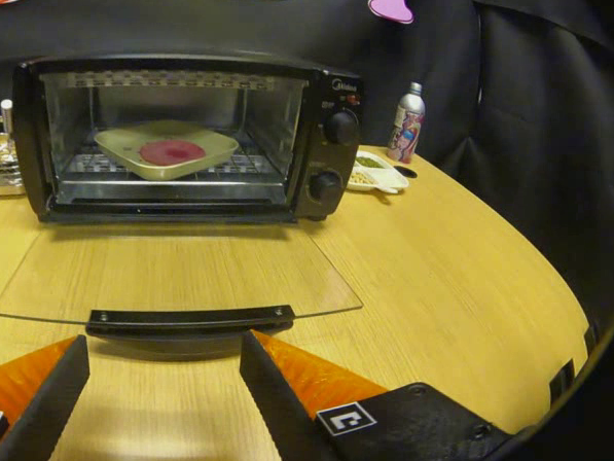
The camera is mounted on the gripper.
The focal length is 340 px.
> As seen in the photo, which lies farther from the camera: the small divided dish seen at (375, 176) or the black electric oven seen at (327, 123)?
the small divided dish
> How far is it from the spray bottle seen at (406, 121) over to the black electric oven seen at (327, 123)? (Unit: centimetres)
about 38.7 cm
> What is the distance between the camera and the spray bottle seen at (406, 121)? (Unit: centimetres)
about 61.3 cm
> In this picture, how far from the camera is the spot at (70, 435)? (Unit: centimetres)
about 12.4 cm
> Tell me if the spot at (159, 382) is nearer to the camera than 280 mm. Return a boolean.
true
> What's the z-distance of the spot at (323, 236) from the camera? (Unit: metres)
about 0.380 m
